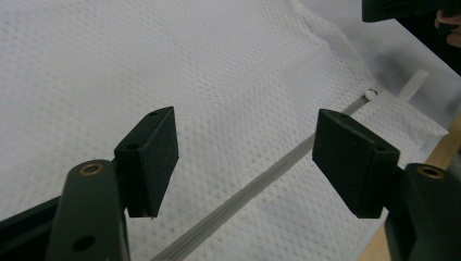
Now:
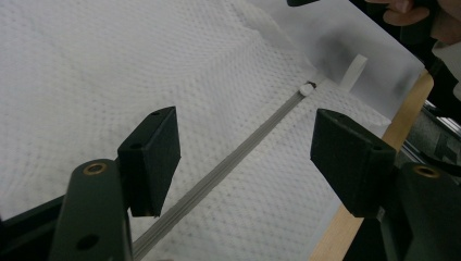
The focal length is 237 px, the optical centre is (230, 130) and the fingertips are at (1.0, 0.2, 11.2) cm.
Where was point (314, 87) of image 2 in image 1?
[376, 94]
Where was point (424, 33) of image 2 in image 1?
out of view
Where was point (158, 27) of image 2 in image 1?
[244, 29]
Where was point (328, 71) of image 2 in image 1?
[386, 84]
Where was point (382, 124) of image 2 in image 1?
[439, 133]
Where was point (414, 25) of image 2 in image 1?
out of view
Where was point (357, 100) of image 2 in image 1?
[415, 110]
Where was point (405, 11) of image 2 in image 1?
out of view
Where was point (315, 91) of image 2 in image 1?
[377, 98]
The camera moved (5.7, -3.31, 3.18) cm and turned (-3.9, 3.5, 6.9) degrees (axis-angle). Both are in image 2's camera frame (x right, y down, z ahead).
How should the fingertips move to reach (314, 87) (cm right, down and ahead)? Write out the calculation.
Match in image 1: (376, 94)
Lens distortion: small
Without the rotation = (376, 94) rotated by (3.9, -3.5, -6.9) degrees = (353, 63)
Disparity in x = 353 - 314 = 39 px
Pixels from centre = 353 - 230 = 123 px
Depth = (focal length * move right - pixels from centre * move ahead) / disparity = (237 * 5.7 - 123 * 3.18) / 39 = (1350.9 - 391.14) / 39 = 959.76 / 39 = 24.6 cm
Right of the camera = (x - centre x) * depth / focal length = (314 - 230) * 24.6 / 237 = 8.7 cm
Down from the camera = (y - centre y) * depth / focal length = (87 - 130) * 24.6 / 237 = -4.5 cm
From the fingertips = (right, down, depth) - fingertips = (8.7, -4.5, 24.6) - (1.0, 0.2, 11.2) = (7.7, -4.7, 13.4) cm
If I closed now, would that point be between the fingertips? no
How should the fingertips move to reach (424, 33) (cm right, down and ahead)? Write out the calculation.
Match in image 1: out of view, so can't triangulate
Depth ≈ 23.3 cm
Right of the camera ≈ 19.3 cm
Down from the camera ≈ -9.7 cm
From the fingertips = (right, down, depth) - fingertips = (19.3, -9.7, 23.3) - (1.0, 0.2, 11.2) = (18.3, -9.9, 12.1) cm
If I closed now, would that point be between the fingertips? no
